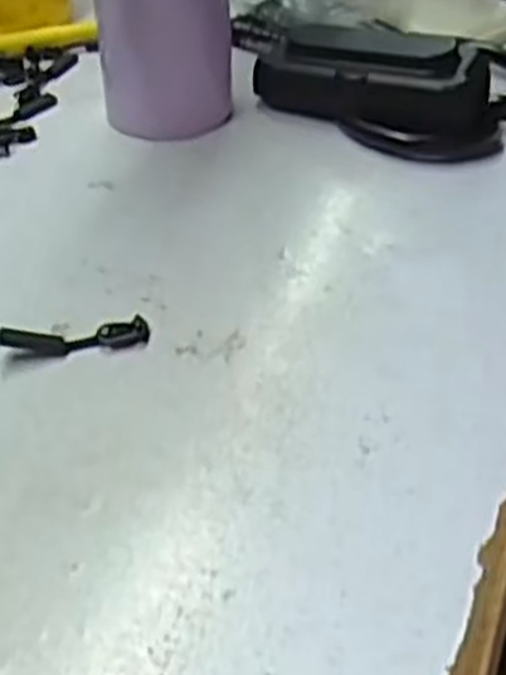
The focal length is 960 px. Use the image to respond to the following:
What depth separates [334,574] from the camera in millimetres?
288

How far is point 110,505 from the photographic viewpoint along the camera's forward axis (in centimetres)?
30.6

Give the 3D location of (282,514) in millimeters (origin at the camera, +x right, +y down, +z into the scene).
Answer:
(8, 52, 303)

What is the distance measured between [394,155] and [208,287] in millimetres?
119

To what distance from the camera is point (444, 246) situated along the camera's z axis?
0.393 m

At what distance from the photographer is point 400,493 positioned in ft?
1.020

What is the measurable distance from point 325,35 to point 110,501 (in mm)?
257

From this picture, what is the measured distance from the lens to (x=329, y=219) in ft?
1.340

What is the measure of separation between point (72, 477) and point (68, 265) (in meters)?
0.105

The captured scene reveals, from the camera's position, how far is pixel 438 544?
29.6 centimetres

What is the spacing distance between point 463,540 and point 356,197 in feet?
0.556

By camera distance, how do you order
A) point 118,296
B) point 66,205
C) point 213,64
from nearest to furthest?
point 118,296 < point 66,205 < point 213,64

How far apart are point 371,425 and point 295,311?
0.057 meters

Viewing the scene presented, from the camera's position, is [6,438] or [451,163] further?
[451,163]

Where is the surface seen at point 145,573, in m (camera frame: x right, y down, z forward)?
(-0.032, 0.067, 0.289)

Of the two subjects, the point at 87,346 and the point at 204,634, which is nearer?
the point at 204,634

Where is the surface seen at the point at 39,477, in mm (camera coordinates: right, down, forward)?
(-68, 44, 312)

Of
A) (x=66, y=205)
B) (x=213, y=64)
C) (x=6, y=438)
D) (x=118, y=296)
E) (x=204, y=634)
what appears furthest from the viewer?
(x=213, y=64)

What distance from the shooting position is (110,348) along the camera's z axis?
35.1cm

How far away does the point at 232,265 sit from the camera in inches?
15.28

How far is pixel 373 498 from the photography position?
1.016 ft

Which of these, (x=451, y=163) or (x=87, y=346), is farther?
(x=451, y=163)

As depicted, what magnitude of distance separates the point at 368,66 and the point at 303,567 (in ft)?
0.801
